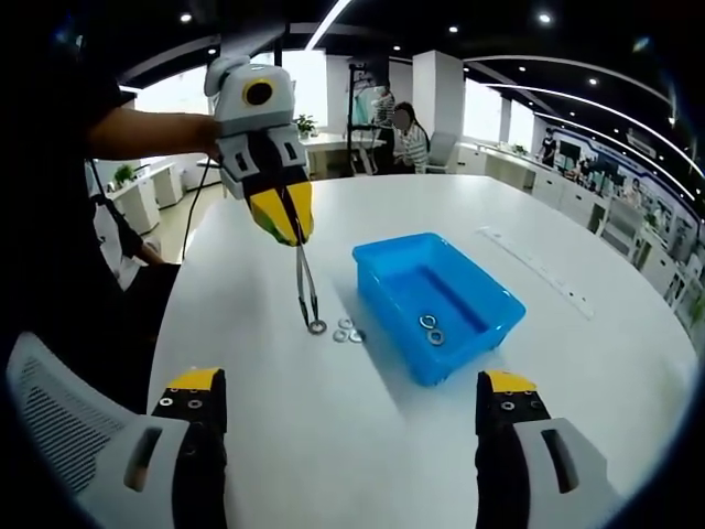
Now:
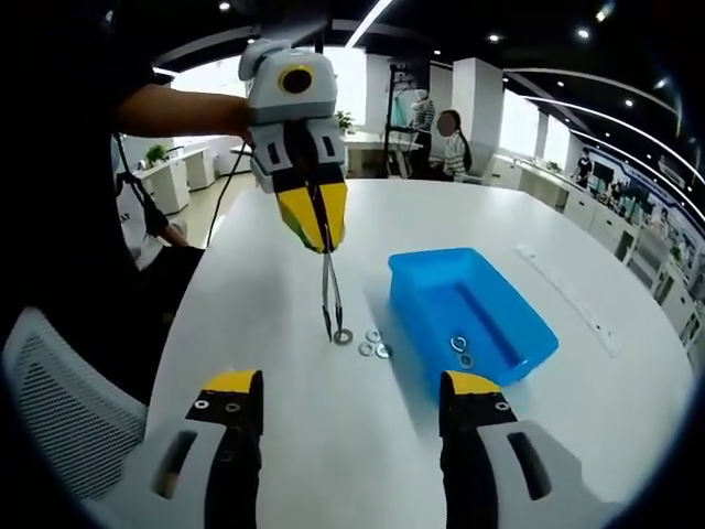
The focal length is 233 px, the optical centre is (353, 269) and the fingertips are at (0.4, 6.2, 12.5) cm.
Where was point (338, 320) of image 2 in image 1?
[314, 309]
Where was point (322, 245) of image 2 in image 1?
[294, 238]
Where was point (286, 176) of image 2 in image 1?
[255, 181]
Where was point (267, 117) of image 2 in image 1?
[232, 129]
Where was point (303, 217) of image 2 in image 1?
[274, 215]
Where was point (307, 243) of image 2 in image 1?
[281, 238]
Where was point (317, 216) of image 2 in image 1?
[287, 213]
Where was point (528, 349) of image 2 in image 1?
[496, 320]
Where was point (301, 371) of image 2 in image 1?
[281, 365]
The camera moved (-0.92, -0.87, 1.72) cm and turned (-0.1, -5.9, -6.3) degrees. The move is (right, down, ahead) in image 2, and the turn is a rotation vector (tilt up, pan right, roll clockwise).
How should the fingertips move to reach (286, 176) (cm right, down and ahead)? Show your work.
Match in image 1: (255, 181)
Lens distortion: too large to triangulate
Depth by eye ~ 15.4 cm
Right of the camera ~ -4.8 cm
Down from the camera ~ -6.7 cm
Offset = (right, down, depth) - fingertips = (-4.8, -6.7, 15.4) - (0.4, 6.2, 12.5) = (-5.2, -12.9, 2.9) cm
If I closed now, would that point be between the fingertips? no
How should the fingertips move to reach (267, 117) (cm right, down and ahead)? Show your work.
Match in image 1: (232, 129)
Lens distortion: too large to triangulate
Depth by eye ~ 15.5 cm
Right of the camera ~ -7.2 cm
Down from the camera ~ -12.7 cm
Offset = (right, down, depth) - fingertips = (-7.2, -12.7, 15.5) - (0.4, 6.2, 12.5) = (-7.6, -18.9, 3.0) cm
If I closed now, would that point be between the fingertips? no
